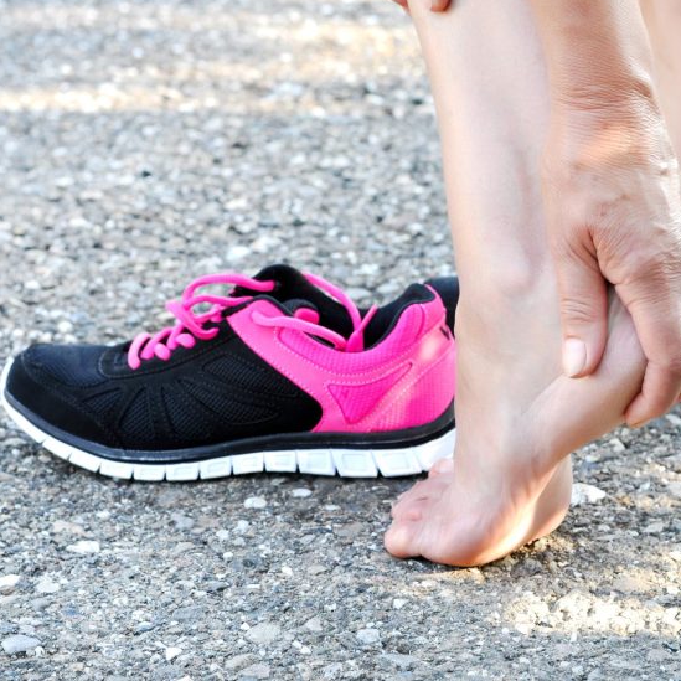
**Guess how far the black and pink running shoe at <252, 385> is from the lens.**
About 1081 mm

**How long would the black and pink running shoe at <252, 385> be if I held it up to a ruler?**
About 257 mm

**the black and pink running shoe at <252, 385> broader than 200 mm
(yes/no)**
No

